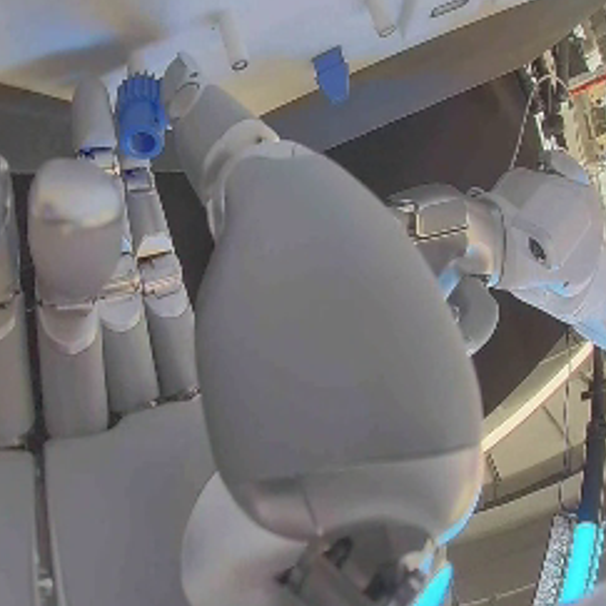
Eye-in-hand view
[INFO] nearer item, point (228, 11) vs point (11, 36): point (11, 36)
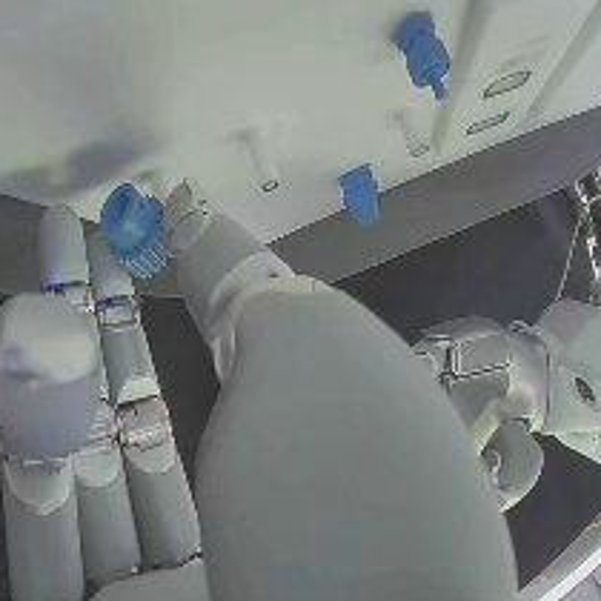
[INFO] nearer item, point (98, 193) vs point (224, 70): point (224, 70)
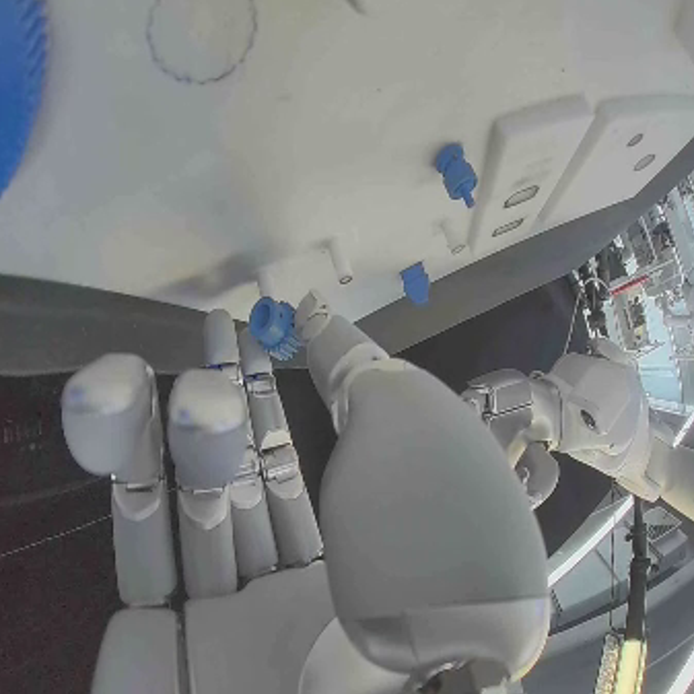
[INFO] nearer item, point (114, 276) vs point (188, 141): point (188, 141)
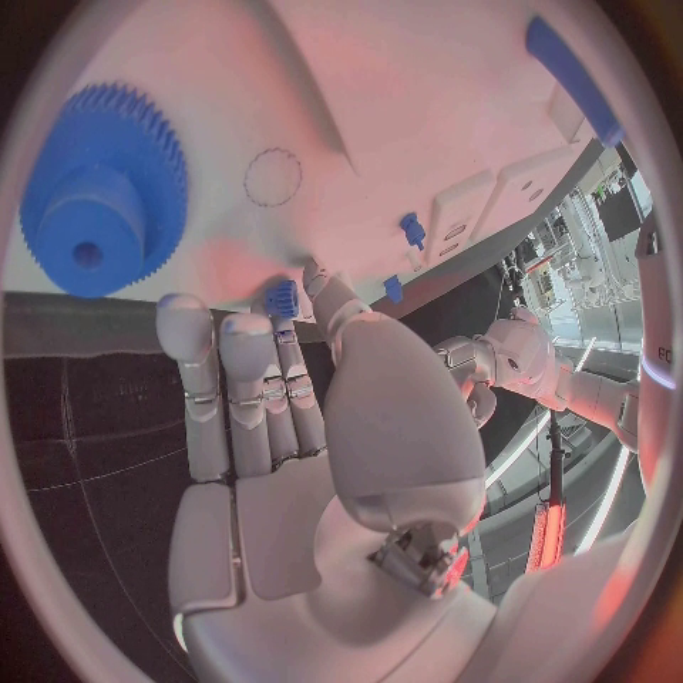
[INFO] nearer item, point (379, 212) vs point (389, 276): point (379, 212)
